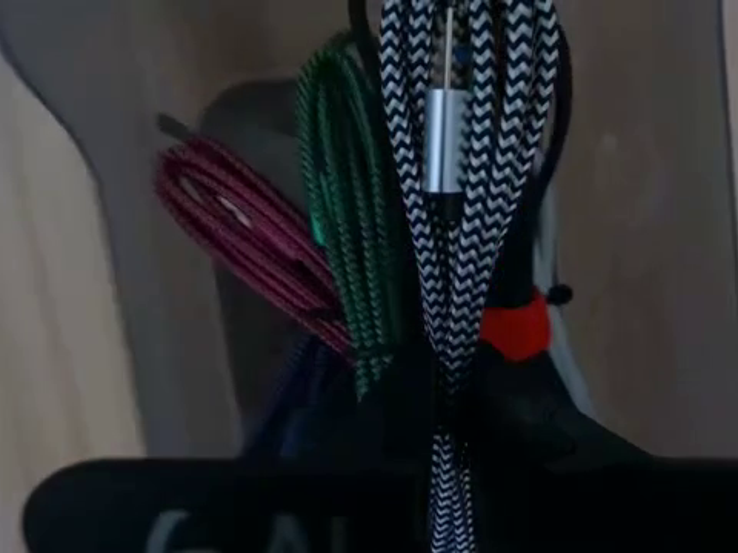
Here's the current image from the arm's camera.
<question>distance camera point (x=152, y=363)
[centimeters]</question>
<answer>Its depth is about 18.2 cm.</answer>
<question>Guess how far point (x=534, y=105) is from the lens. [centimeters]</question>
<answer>Maybe 8.6 cm.</answer>
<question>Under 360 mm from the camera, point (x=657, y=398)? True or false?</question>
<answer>true</answer>
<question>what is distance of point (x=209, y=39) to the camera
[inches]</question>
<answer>6.9 in or so.</answer>
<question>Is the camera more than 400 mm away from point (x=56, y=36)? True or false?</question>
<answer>false</answer>
